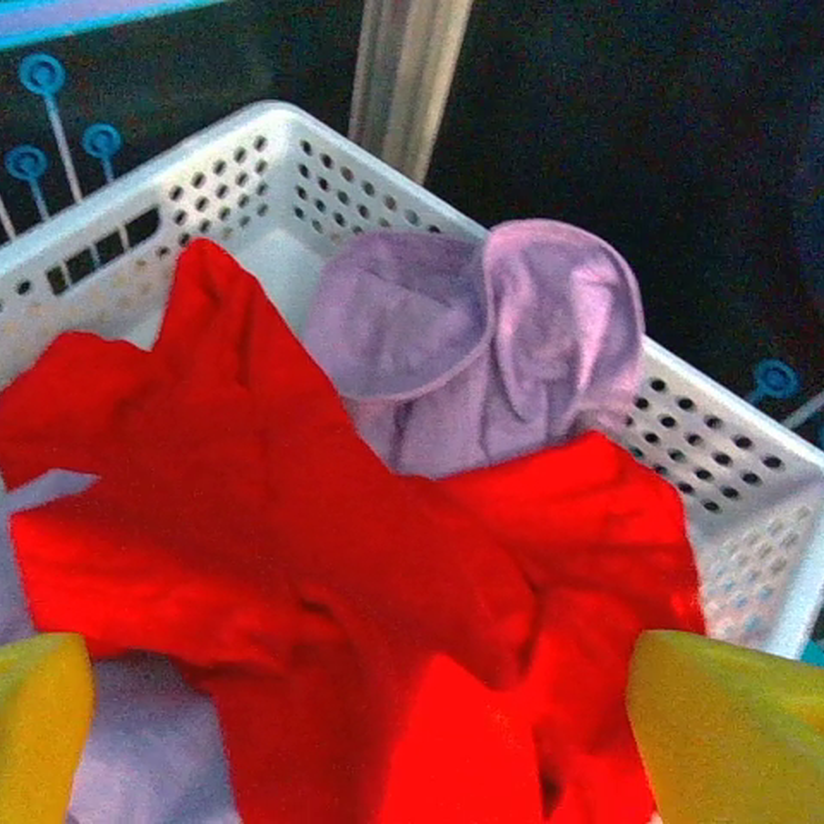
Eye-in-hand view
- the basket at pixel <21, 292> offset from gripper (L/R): 149 millimetres left
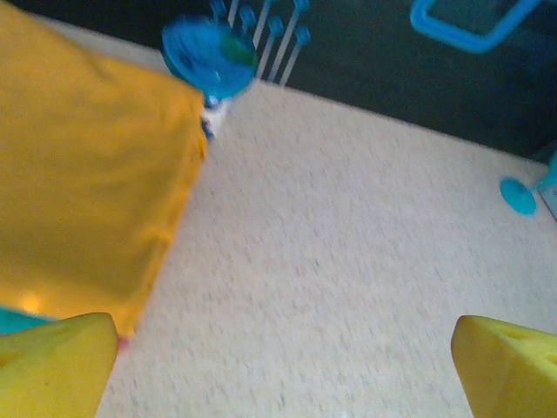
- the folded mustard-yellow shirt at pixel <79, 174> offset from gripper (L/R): 140 millimetres left
